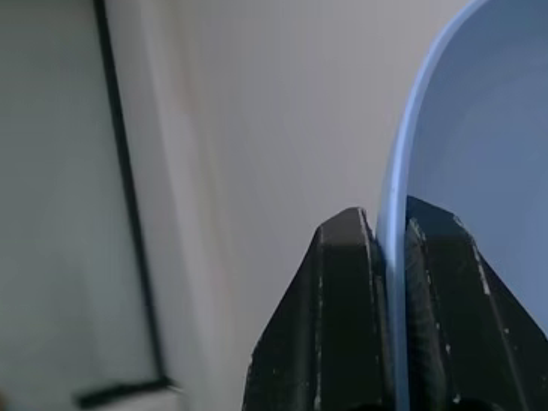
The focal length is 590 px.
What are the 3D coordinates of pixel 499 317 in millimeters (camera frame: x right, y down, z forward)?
(26, 13, 66)

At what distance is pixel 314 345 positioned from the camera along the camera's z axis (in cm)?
6.5

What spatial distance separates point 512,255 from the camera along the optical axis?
0.438 ft

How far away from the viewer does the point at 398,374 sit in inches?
2.82

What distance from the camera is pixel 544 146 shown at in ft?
0.46

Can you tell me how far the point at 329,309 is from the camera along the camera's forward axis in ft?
0.22

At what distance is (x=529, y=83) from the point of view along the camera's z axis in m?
0.14

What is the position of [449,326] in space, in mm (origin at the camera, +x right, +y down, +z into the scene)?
(20, 14, 66)

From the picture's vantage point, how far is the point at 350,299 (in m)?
0.07

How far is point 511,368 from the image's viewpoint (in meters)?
0.06

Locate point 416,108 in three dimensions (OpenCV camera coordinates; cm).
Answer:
(2.3, -1.5, 9.3)

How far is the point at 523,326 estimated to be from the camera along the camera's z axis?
0.216 ft

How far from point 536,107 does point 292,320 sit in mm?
100
